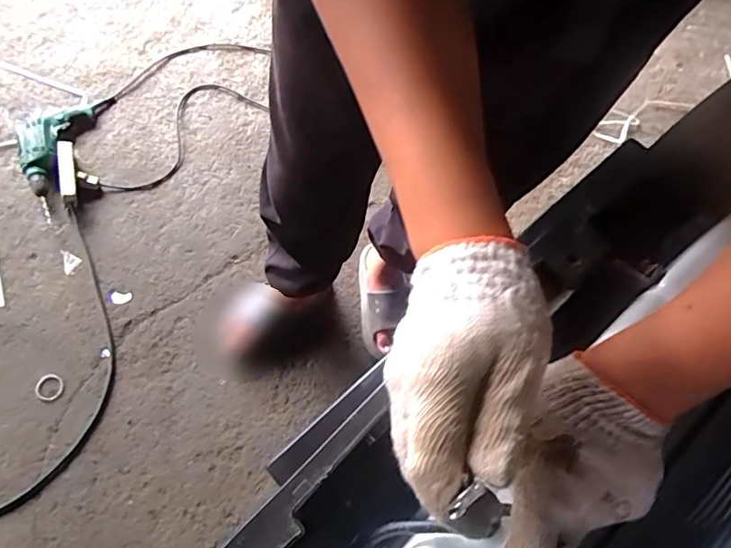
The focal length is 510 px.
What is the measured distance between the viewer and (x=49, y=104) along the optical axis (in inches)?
49.75

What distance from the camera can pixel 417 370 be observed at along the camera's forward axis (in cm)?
25.1

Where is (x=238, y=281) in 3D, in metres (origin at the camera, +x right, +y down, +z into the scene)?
(-0.284, 0.019, 1.134)

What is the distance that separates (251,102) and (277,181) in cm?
73.5

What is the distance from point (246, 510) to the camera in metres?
0.985

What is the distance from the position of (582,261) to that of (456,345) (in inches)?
8.54

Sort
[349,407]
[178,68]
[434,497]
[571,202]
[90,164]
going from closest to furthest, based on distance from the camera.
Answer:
[434,497]
[349,407]
[571,202]
[90,164]
[178,68]

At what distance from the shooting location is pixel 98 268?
43.68 inches

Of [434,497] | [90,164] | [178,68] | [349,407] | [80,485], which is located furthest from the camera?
[178,68]

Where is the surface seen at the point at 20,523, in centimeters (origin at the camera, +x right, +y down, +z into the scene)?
(-65.7, 47.5, 92.3)

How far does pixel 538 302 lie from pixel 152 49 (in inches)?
55.30

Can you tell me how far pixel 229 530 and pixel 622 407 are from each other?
89.2 centimetres

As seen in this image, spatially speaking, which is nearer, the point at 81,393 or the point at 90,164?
the point at 81,393

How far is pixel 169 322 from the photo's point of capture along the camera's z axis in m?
1.084

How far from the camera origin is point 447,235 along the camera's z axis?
0.921ft

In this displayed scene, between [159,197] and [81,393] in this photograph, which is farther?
[159,197]

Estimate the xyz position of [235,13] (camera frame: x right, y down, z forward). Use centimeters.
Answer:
(-35.9, -70.8, 142.5)

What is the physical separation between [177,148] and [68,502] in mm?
817

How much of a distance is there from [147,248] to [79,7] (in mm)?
735

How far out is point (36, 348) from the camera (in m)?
1.060

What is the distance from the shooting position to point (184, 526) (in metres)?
0.944

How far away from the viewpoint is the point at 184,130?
1272 mm

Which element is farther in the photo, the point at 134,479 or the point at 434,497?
the point at 134,479
